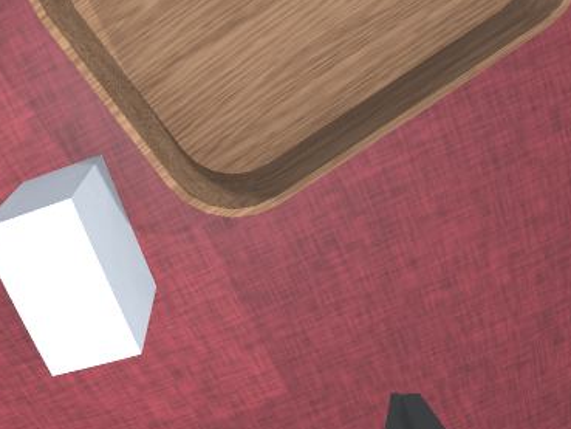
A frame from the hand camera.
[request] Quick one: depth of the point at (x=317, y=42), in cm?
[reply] 36.4 cm, roughly.
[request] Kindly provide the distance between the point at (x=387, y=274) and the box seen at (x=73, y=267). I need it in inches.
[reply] Straight line: 8.6 in.
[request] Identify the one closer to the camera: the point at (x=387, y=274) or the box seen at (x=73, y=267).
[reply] It looks like the box seen at (x=73, y=267) is nearer.
